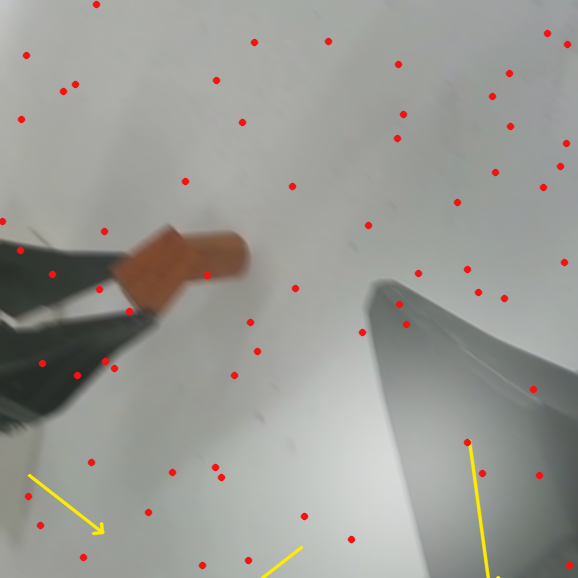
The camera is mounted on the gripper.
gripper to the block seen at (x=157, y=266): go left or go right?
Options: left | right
left
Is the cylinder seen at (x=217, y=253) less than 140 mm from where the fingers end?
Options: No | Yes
No
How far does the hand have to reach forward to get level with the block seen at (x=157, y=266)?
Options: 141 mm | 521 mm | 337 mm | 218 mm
141 mm
